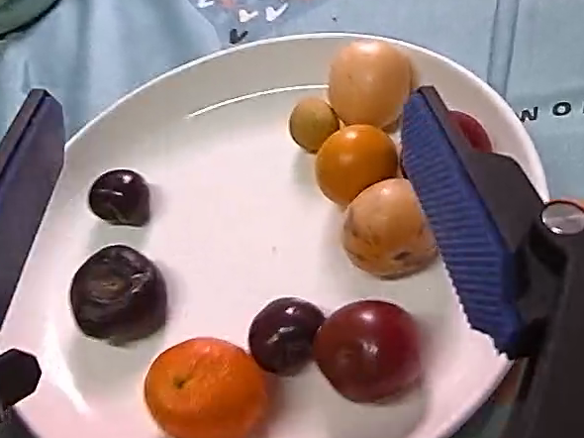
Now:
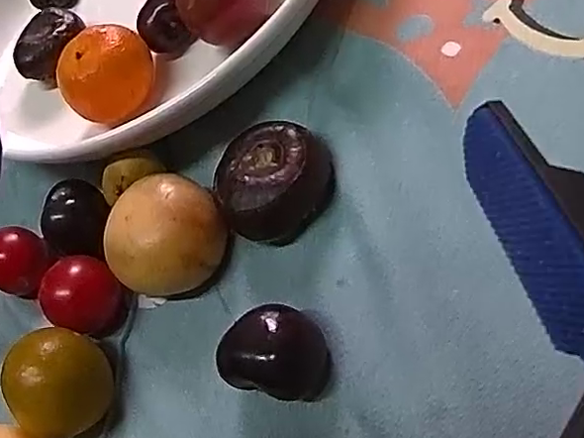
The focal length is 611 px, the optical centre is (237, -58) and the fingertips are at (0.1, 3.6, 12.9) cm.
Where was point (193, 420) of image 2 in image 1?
out of view
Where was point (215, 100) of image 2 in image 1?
out of view
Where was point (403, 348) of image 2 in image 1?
out of view
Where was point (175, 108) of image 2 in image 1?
out of view
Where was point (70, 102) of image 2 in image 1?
[155, 415]
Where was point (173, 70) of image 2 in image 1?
[287, 393]
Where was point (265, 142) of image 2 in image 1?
out of view
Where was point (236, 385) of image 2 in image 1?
out of view
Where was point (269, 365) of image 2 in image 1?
out of view
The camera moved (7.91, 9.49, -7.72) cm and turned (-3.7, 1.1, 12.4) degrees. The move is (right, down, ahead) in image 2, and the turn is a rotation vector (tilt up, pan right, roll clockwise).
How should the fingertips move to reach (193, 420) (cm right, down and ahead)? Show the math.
In image 1: out of view, so can't triangulate
Depth ≈ 14.8 cm
Right of the camera ≈ -1.4 cm
Down from the camera ≈ 15.0 cm
From the fingertips = (right, down, depth) − fingertips = (-1.4, 15.0, 14.8) − (0.1, 3.6, 12.9) = (-1.5, 11.4, 1.9) cm
Between the fingers? no
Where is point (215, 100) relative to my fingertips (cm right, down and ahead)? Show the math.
In image 1: out of view, so can't triangulate
Depth ≈ 23.0 cm
Right of the camera ≈ -0.8 cm
Down from the camera ≈ 6.1 cm
From the fingertips = (right, down, depth) − fingertips = (-0.8, 6.1, 23.0) − (0.1, 3.6, 12.9) = (-0.9, 2.5, 10.1) cm
Between the fingers? no
